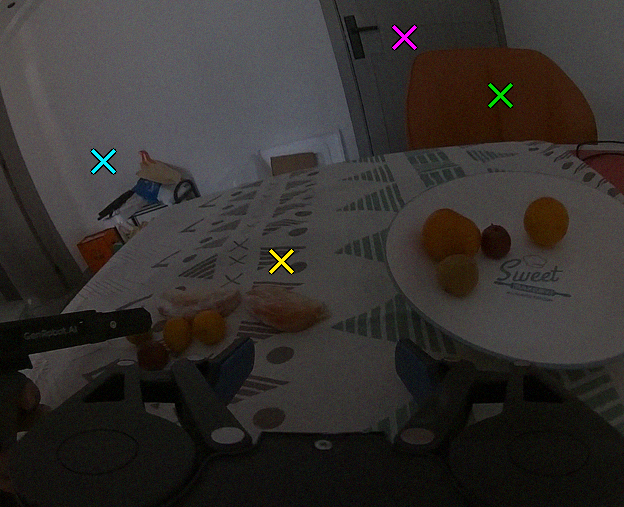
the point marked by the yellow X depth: 29.4 centimeters
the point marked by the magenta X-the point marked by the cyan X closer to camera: the point marked by the magenta X
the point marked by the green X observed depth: 58.9 centimeters
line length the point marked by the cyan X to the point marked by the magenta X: 202.7 centimeters
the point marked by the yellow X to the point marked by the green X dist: 66.3 centimeters
